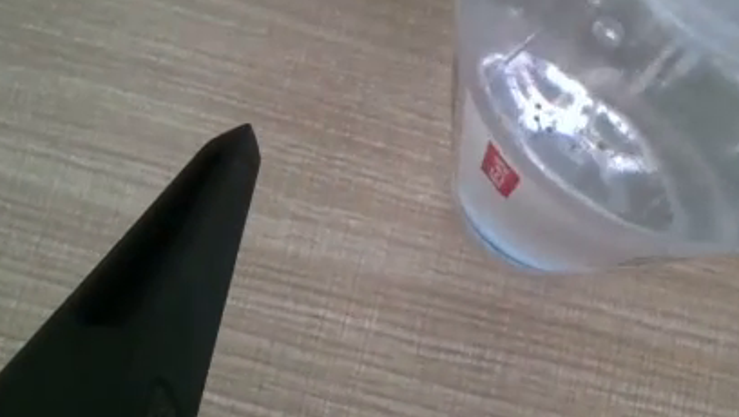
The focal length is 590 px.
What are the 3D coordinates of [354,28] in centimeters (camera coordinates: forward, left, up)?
(24.3, 0.6, 7.5)

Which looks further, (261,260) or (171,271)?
(261,260)

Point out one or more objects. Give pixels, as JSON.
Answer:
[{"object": "clear water bottle", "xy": [712, 66]}]

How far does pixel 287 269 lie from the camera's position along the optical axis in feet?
0.752

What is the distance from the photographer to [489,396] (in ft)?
0.715

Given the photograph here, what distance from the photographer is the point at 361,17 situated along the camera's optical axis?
243mm

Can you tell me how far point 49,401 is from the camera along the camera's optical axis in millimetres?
73

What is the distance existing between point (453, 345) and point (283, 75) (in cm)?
12.5

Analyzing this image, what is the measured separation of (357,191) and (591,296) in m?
0.098

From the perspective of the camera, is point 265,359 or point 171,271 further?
point 265,359

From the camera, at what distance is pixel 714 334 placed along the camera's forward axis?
216 mm

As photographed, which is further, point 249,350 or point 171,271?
point 249,350

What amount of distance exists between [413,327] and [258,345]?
5.7 cm

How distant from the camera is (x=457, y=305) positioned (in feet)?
0.732

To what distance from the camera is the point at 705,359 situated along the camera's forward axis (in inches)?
8.46

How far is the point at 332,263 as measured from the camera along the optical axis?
8.99 inches

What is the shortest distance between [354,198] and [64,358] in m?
0.159

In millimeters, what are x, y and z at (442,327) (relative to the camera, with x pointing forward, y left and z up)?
(223, -28, -44)
